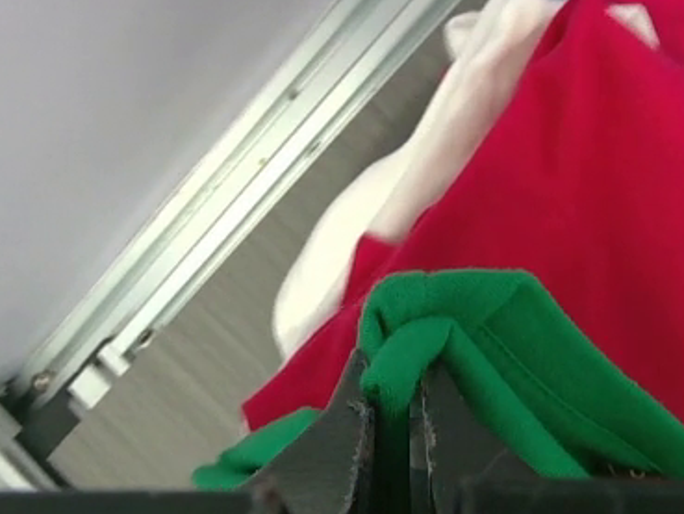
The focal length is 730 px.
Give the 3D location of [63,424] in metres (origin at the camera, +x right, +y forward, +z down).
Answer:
(-0.166, 0.451, 0.101)

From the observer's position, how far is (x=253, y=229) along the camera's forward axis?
40.4 centimetres

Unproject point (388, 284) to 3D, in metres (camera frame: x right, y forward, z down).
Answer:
(0.009, 0.141, 0.005)

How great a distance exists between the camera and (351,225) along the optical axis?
0.891 feet

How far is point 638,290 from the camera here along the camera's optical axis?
214 mm

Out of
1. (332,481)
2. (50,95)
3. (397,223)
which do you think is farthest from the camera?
(50,95)

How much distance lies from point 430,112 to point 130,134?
17.1 centimetres

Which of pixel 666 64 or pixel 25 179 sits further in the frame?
pixel 25 179

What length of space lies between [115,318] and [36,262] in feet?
0.212

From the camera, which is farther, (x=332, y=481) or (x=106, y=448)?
(x=106, y=448)

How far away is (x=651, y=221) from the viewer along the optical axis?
21.0 cm

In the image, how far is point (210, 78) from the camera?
0.371m

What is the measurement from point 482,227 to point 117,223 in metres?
0.270

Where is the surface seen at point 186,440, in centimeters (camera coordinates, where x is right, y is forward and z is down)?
(-8.6, 41.3, 10.3)

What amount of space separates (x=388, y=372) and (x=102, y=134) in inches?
10.10

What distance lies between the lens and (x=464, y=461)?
0.088 metres

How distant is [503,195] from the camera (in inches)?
8.41

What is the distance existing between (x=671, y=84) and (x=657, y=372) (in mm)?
87

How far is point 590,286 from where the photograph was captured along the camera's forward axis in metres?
0.215

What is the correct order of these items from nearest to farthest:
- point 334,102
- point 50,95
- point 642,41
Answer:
1. point 642,41
2. point 50,95
3. point 334,102

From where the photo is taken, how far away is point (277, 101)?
16.07 inches

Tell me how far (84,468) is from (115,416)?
0.039 meters

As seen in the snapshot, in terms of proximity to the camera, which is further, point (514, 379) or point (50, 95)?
point (50, 95)
